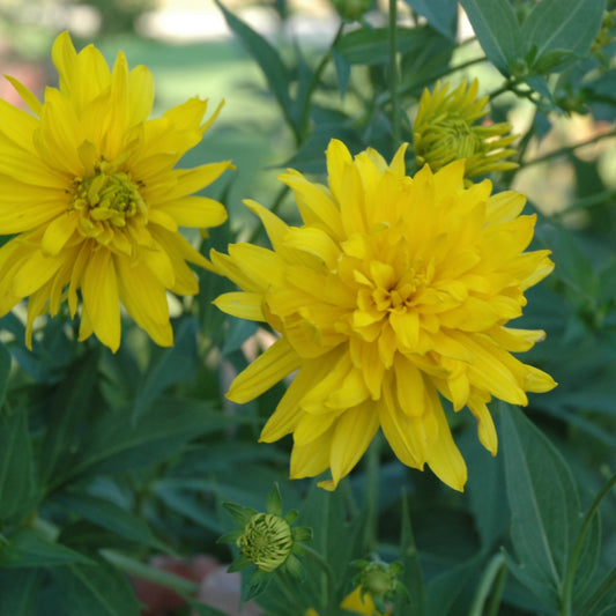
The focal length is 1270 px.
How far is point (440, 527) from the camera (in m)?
0.487
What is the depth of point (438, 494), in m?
0.515
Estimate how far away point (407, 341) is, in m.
0.324
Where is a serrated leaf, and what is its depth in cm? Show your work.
Location: (537, 505)
Edge pixels: (517, 408), (556, 607)
Apparent size = sqrt((556 - 517)**2 + (607 - 408)**2) = 203 px
Physical size ~ 6.1 cm
Distance = focal length * physical size / apparent size = 1270 * 6.1 / 203 = 38.2 cm
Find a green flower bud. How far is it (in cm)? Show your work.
Location: (266, 542)
Edge pixels: (261, 592), (274, 484)
Apparent size = sqrt((274 - 261)**2 + (592 - 484)**2) = 109 px
Physical size ~ 2.8 cm
Distance = focal length * physical size / apparent size = 1270 * 2.8 / 109 = 32.6 cm
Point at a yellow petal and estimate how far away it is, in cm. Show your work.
Location: (446, 452)
Edge pixels: (432, 393), (454, 489)
Apparent size = sqrt((454 - 432)**2 + (489 - 393)**2) = 98 px
Physical size ~ 2.6 cm
Distance = focal length * physical size / apparent size = 1270 * 2.6 / 98 = 33.7 cm
